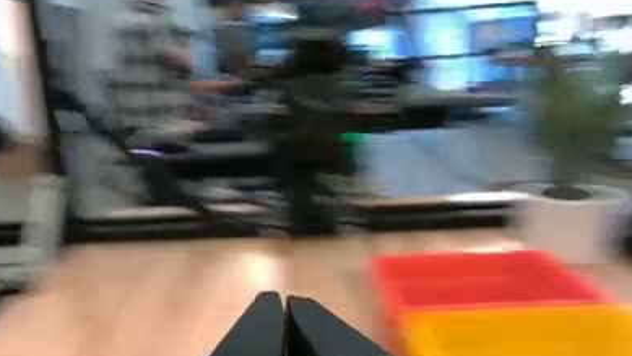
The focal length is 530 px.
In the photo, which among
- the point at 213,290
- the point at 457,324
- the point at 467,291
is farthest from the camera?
the point at 213,290

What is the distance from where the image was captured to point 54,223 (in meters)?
0.699

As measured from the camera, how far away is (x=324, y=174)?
74.9cm

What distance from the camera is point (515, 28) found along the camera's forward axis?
3.962 metres

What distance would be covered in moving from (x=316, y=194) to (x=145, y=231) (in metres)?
0.256

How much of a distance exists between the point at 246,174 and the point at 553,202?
2.042 ft

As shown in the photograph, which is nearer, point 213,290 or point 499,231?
point 213,290

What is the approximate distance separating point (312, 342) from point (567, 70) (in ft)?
1.965

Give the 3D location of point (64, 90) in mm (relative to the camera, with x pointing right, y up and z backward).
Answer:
(-357, 126, -720)

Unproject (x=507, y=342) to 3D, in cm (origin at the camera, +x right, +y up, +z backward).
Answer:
(13.6, -11.9, -39.4)

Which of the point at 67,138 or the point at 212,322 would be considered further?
the point at 67,138

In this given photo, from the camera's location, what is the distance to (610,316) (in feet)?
1.283

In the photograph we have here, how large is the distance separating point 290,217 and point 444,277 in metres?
0.300

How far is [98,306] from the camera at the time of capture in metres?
0.551

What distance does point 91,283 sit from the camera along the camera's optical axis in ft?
2.004

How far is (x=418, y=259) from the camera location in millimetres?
495

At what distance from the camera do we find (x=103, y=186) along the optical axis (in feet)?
2.657

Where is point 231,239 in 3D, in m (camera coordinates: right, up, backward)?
(-0.123, -0.089, -0.754)

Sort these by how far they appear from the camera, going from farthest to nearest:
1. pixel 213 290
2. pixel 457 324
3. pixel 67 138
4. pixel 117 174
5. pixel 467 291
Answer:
1. pixel 117 174
2. pixel 67 138
3. pixel 213 290
4. pixel 467 291
5. pixel 457 324

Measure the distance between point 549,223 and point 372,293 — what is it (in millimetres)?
227

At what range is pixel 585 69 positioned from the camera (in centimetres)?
62.2

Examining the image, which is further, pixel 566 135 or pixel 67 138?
pixel 67 138

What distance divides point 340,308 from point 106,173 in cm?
47.7
